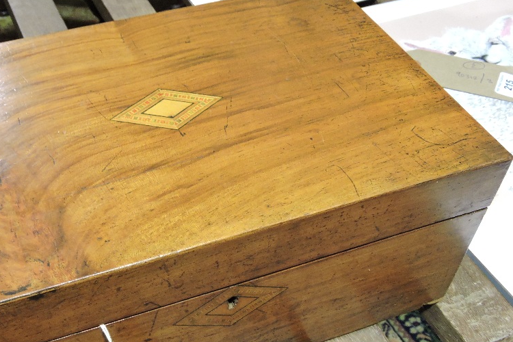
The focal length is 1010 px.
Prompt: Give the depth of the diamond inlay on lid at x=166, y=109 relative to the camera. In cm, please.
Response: The diamond inlay on lid at x=166, y=109 sits about 60.6cm away.

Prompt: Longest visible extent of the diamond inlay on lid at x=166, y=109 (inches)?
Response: Around 2.6in long.

